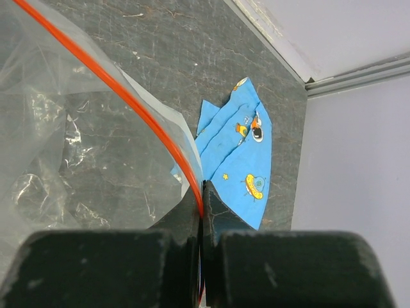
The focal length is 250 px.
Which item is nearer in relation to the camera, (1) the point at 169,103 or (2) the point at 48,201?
(2) the point at 48,201

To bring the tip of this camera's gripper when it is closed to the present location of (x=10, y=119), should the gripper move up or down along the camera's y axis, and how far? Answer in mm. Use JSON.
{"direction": "up", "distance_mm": 55}

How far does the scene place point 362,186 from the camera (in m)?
0.54

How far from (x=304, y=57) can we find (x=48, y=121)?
0.60 meters

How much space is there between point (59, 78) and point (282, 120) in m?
0.46

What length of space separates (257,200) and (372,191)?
0.26 meters

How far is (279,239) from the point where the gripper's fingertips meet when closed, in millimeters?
117

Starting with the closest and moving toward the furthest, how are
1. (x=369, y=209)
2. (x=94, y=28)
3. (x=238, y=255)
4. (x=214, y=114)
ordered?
(x=238, y=255) → (x=94, y=28) → (x=214, y=114) → (x=369, y=209)

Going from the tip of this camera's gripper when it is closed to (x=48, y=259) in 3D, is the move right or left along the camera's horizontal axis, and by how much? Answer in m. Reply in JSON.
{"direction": "left", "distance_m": 0.018}

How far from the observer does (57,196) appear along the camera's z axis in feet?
0.94

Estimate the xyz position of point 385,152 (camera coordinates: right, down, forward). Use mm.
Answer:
(391, -5, 534)

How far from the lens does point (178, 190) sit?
37.1cm

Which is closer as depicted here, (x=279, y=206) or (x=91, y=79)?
(x=91, y=79)

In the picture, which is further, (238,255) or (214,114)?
(214,114)

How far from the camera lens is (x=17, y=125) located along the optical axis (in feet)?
0.90

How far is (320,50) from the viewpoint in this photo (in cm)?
60.5

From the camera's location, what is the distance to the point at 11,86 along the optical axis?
267mm

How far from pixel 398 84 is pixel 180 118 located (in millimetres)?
523

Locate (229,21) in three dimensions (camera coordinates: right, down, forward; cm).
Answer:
(4.8, -25.8, 48.1)

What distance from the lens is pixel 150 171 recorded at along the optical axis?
1.146 ft

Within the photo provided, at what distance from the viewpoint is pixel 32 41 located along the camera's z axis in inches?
10.63

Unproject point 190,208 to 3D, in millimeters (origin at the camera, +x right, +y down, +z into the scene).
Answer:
(-6, 21, 99)

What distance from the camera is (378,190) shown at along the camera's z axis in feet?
1.70

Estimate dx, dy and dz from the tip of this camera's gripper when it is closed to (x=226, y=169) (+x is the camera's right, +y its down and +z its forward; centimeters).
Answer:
(3.9, 0.9, 29.2)

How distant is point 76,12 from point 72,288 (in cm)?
35.2

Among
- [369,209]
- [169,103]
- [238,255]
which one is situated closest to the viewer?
[238,255]

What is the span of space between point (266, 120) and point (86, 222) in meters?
0.39
